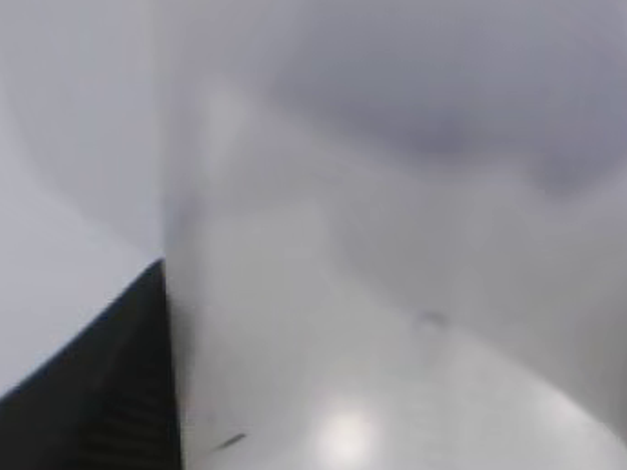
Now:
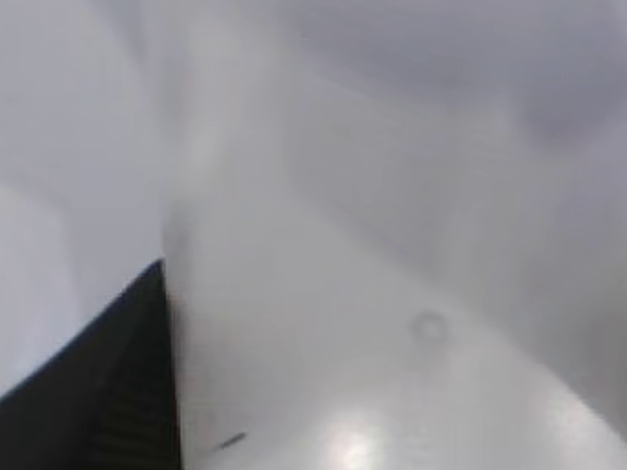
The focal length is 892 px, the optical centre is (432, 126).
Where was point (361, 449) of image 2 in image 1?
moved
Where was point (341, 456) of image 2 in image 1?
moved
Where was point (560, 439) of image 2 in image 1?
moved
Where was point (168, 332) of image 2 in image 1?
on the gripper
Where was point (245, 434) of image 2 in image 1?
moved
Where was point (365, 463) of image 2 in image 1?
moved
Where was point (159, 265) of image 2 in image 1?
on the gripper
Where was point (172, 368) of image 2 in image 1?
on the gripper
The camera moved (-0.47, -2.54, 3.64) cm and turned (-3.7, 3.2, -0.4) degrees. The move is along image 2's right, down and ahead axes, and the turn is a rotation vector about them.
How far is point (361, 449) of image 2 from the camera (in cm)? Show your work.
In image 1: it moved, so can't triangulate
Estimated depth: about 11.2 cm
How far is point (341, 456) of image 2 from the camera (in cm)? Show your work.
In image 1: it moved, so can't triangulate
Estimated depth: about 11.2 cm
